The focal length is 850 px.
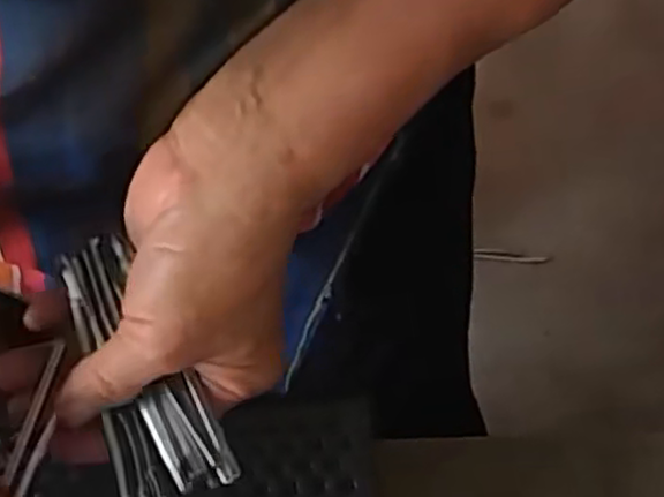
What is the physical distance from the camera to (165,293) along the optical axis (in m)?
0.27

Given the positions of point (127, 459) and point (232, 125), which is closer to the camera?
point (232, 125)

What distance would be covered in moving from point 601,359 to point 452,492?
0.58 meters

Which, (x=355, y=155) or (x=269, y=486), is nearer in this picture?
(x=355, y=155)

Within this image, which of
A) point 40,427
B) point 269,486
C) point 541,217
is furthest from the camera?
point 541,217

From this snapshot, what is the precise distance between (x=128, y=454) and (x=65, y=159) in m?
0.11

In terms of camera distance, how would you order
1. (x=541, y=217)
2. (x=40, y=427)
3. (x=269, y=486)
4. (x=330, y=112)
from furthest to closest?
(x=541, y=217), (x=269, y=486), (x=40, y=427), (x=330, y=112)

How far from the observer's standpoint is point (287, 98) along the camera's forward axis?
0.900ft

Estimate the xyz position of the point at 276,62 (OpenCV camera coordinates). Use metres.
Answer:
(-0.019, -0.061, 0.282)

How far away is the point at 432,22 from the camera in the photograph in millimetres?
282

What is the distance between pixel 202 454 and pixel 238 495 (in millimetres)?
58

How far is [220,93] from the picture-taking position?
281 mm

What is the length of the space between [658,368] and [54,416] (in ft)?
2.69

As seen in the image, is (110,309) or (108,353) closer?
(108,353)

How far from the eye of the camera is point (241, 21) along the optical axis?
28.9cm

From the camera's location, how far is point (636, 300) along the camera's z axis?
1.00 meters

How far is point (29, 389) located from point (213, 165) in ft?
0.40

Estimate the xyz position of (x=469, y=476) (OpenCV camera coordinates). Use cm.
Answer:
(7.0, 11.8, 43.9)

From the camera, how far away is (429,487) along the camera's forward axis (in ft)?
1.42

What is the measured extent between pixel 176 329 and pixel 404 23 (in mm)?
124

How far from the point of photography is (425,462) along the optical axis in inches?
17.16

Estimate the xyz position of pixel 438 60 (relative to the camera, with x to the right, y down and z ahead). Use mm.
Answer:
(34, -61, 284)

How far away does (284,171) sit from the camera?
268 mm
